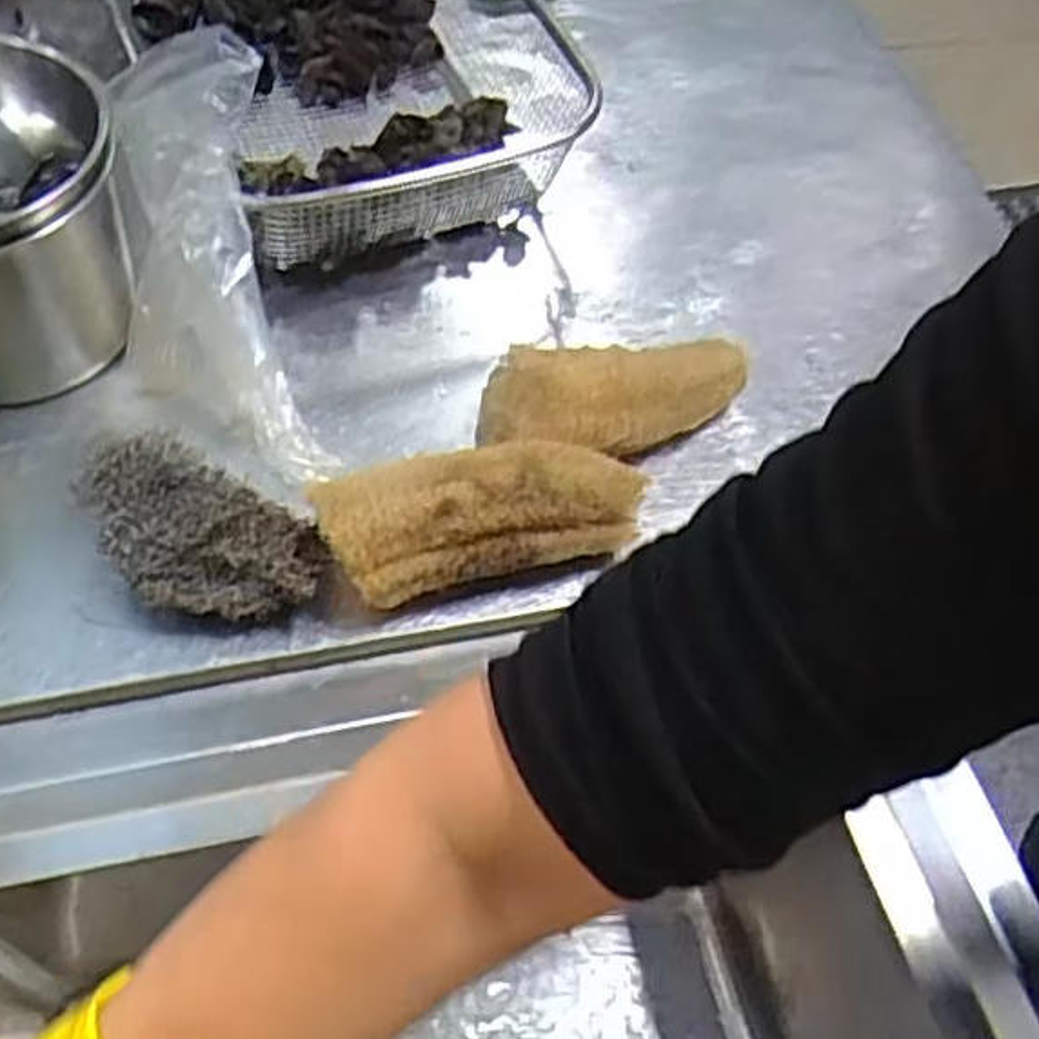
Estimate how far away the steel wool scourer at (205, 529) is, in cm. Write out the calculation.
Edge pixels: (85, 464), (314, 600)
Real size ≈ 12.6 cm
Size in the image = √((314 − 85)² + (600 − 464)²) = 266 px
Focal length ≈ 1070 px
Distance = focal length × real size / size in the image = 1070 × 12.6 / 266 = 50.7 cm
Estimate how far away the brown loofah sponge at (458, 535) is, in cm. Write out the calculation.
Edge pixels: (330, 554), (645, 475)
Real size ≈ 15.6 cm
Size in the image = √((645 − 330)² + (554 − 475)²) = 325 px
Distance = focal length × real size / size in the image = 1070 × 15.6 / 325 = 51.4 cm
